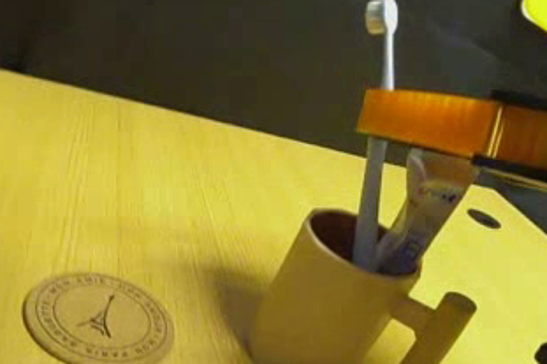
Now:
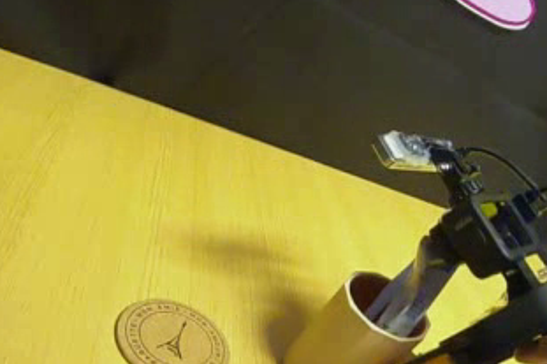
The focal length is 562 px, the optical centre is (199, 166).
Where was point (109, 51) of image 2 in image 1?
[15, 34]
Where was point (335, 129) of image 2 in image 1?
[270, 87]
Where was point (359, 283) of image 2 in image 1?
[322, 222]
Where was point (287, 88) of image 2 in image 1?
[211, 48]
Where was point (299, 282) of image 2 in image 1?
[253, 245]
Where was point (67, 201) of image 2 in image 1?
out of view
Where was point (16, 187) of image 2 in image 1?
out of view
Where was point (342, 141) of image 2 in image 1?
[279, 102]
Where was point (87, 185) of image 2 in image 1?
out of view
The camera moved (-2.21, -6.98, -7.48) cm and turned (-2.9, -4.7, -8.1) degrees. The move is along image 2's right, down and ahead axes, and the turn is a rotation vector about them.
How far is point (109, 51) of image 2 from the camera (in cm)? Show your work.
In image 1: (15, 34)
Lens distortion: too large to triangulate
Depth by eye ≈ 68.9 cm
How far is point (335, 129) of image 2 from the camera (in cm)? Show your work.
In image 1: (270, 87)
Lens distortion: too large to triangulate
Depth by eye ≈ 74.3 cm
